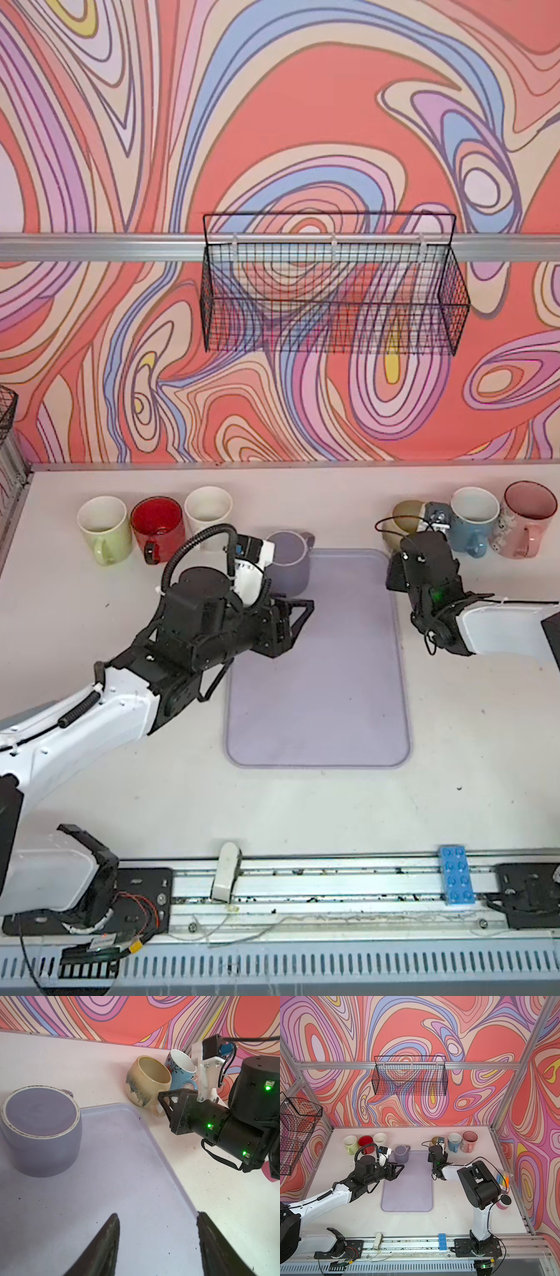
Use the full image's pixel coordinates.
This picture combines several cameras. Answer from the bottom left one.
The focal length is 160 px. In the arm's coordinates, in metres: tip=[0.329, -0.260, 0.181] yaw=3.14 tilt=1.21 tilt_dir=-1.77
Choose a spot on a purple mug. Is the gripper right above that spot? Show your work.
Purple mug: at (42, 1146)
Going straight down, the gripper lands at: (99, 1252)
Error right in the image ≈ -0.095 m
Error up in the image ≈ 0.080 m
Image right, in the arm's axes = (cos(yaw), sin(yaw)) = (cos(3.14), sin(3.14)) = (-1.000, 0.002)
Image up, in the arm's axes = (-sin(yaw), cos(yaw)) = (-0.002, -1.000)
Move = error right * image right + error up * image up = -0.095 * (-1.000, 0.002) + 0.080 * (-0.002, -1.000) = (0.095, -0.080) m
Goal = tip + move = (0.329, -0.260) + (0.095, -0.080) = (0.424, -0.340) m
Length of the move = sqrt(0.095^2 + (-0.080)^2) = 0.124 m
Lined up (within 0.02 m)? 0.124 >= 0.02, so no
